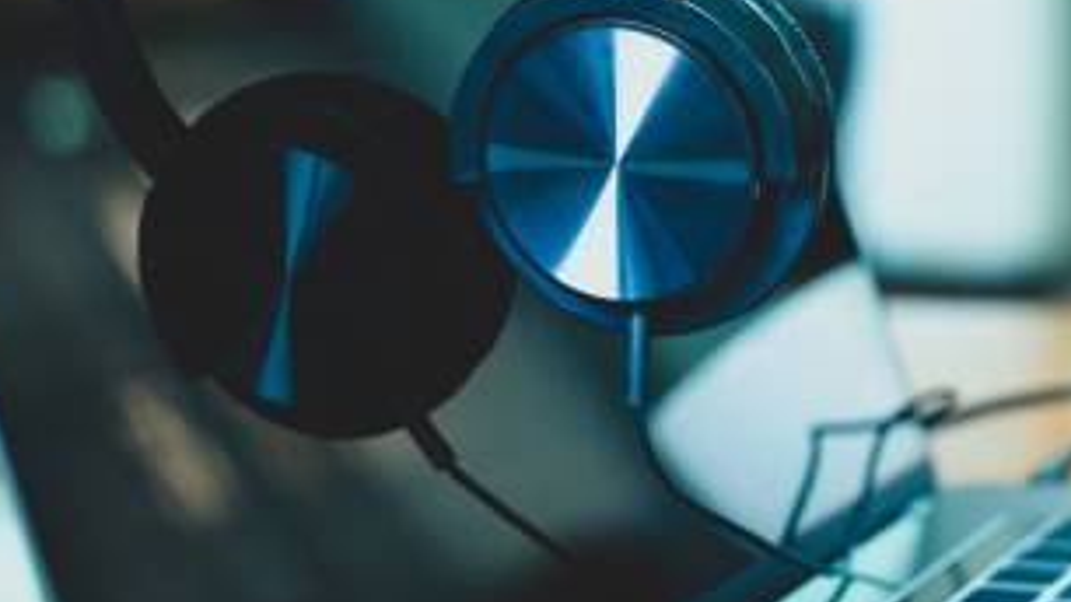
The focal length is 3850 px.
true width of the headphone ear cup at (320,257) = 3 in
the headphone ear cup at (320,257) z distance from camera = 31 in
